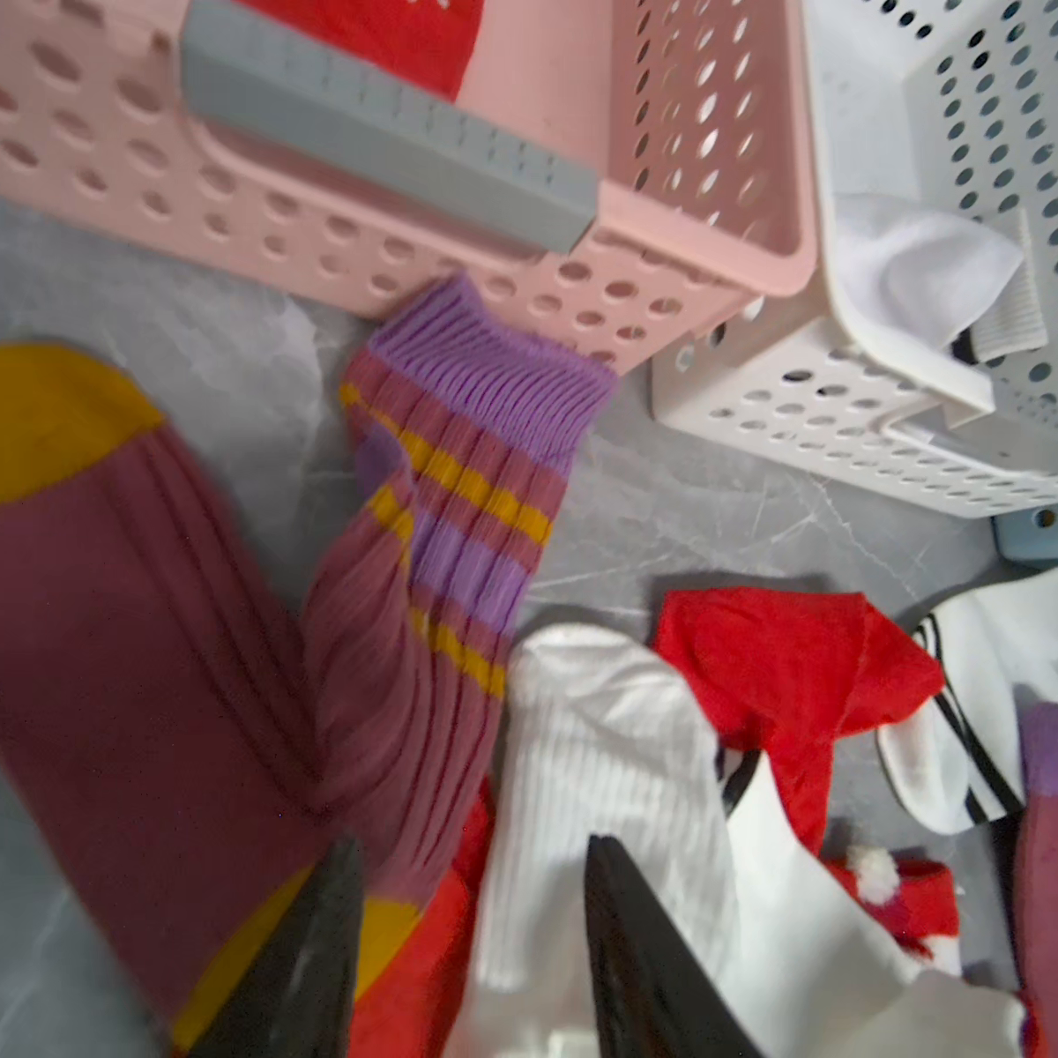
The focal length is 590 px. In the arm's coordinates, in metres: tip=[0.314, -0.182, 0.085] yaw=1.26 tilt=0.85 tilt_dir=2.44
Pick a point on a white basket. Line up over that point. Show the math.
White basket: at (979, 119)
Spot straight below the gripper: (424, 836)
Gap right in the picture ≈ 0.304 m
Gap up in the picture ≈ 0.315 m
Picture right, in the arm's axes = (cos(yaw), sin(yaw)) = (cos(1.26), sin(1.26)) = (0.306, 0.952)
Picture up, in the arm's axes = (-sin(yaw), cos(yaw)) = (-0.952, 0.306)
Move = gap right × picture right + gap up × picture up = 0.304 × (0.306, 0.952) + 0.315 × (-0.952, 0.306) = (-0.207, 0.386) m
New position = tip + move = (0.314, -0.182) + (-0.207, 0.386) = (0.107, 0.204) m
Distance to move = √((-0.207)² + 0.386²) = 0.438 m
Already lined up (within 0.02 m)? 0.438 ≥ 0.02, so no
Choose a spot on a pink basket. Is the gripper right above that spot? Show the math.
Pink basket: at (50, 78)
Spot straight below the gripper: (424, 836)
Gap right in the picture ≈ -0.085 m
Gap up in the picture ≈ 0.135 m
Picture right, in the arm's axes = (cos(yaw), sin(yaw)) = (cos(1.26), sin(1.26)) = (0.306, 0.952)
Picture up, in the arm's axes = (-sin(yaw), cos(yaw)) = (-0.952, 0.306)
Move = gap right × picture right + gap up × picture up = -0.085 × (0.306, 0.952) + 0.135 × (-0.952, 0.306) = (-0.155, -0.040) m
New position = tip + move = (0.314, -0.182) + (-0.155, -0.040) = (0.159, -0.222) m
Distance to move = √((-0.155)² + (-0.040)²) = 0.160 m
Lined up (within 0.02 m)? 0.160 ≥ 0.02, so no
